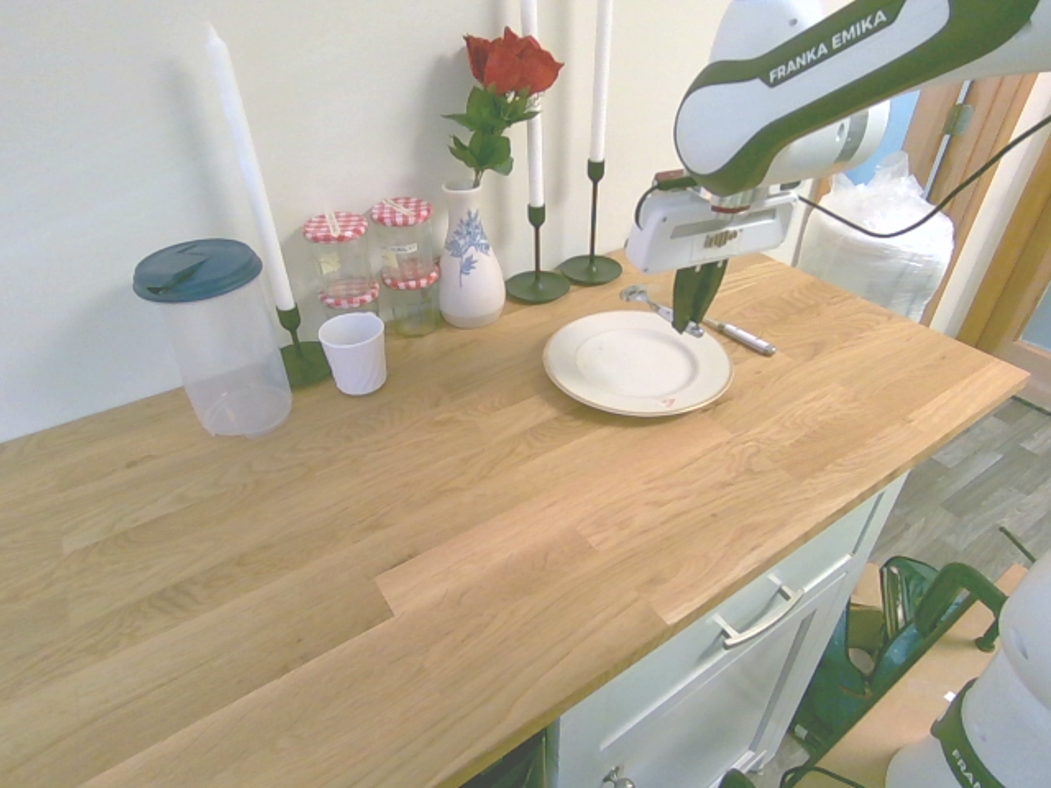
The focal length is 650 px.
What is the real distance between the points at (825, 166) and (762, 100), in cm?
10.8
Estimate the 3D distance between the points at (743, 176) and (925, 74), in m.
0.14
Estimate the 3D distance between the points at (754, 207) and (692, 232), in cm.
7.4
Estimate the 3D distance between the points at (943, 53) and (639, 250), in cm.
32.1
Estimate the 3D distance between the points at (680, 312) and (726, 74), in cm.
32.2
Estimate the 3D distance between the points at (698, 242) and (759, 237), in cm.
8.4
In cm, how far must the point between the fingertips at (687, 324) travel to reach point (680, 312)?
2.5
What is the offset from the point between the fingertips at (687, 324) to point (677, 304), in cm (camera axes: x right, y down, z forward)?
-1.6, -2.1, -1.8
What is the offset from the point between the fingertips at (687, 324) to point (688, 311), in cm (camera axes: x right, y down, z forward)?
-0.6, -1.2, -3.0
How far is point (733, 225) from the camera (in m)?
0.68
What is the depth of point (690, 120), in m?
0.50
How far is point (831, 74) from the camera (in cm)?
40.6
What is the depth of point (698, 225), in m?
0.66
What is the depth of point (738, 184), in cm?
49.6
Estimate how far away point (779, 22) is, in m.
0.53
